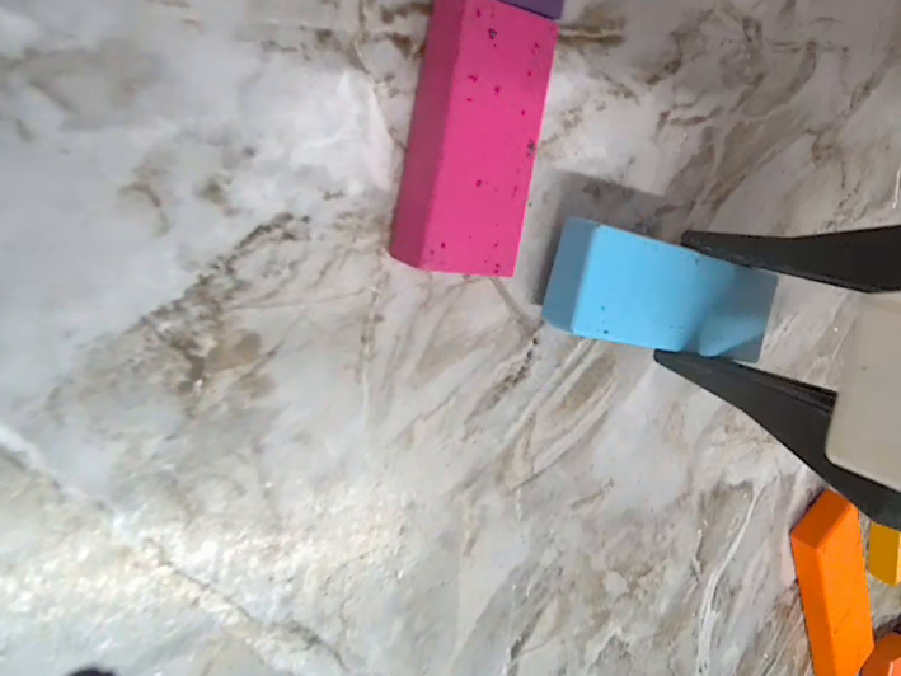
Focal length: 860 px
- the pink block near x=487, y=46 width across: 31 millimeters
